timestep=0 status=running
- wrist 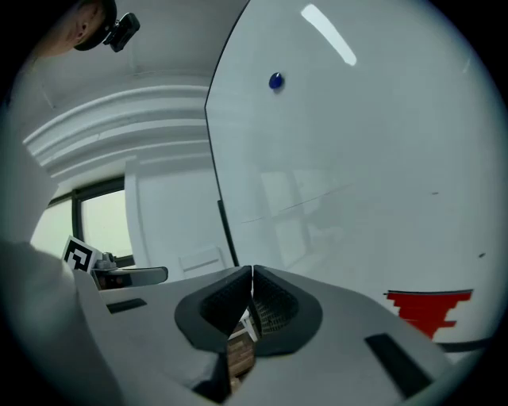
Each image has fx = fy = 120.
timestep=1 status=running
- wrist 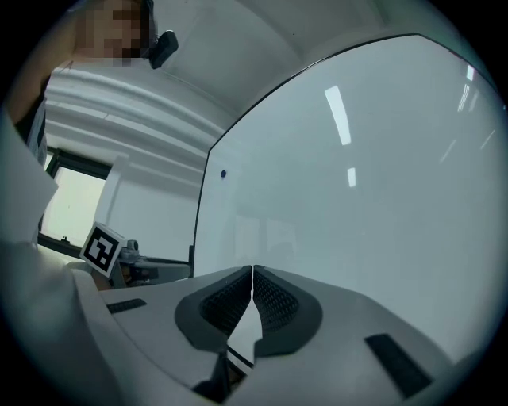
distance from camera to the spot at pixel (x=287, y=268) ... 19.4 cm
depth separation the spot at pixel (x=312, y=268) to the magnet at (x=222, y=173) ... 29.5 cm
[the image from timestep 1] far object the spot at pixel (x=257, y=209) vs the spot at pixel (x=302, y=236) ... the spot at pixel (x=257, y=209)
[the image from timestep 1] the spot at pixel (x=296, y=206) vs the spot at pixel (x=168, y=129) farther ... the spot at pixel (x=168, y=129)
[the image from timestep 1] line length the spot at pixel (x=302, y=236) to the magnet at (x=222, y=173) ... 38.1 cm
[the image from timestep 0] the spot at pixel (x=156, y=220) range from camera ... 85.5 cm
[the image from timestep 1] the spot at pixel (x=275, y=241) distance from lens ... 22.5 cm
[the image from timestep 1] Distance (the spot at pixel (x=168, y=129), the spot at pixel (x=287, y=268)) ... 124.3 cm
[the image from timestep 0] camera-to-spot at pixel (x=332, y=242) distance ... 14.0 cm
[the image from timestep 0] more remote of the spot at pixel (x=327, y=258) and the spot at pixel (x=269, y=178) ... the spot at pixel (x=269, y=178)
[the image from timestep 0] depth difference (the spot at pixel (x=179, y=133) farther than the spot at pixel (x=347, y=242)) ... 89.9 cm
